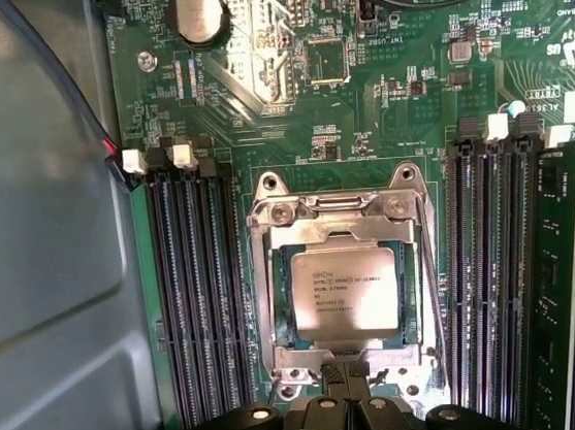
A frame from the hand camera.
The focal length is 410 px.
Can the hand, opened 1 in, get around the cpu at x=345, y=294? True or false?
false
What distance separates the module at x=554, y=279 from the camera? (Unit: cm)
14.5 cm
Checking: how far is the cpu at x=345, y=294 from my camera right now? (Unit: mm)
166 mm
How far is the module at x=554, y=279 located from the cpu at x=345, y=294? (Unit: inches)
3.0 in
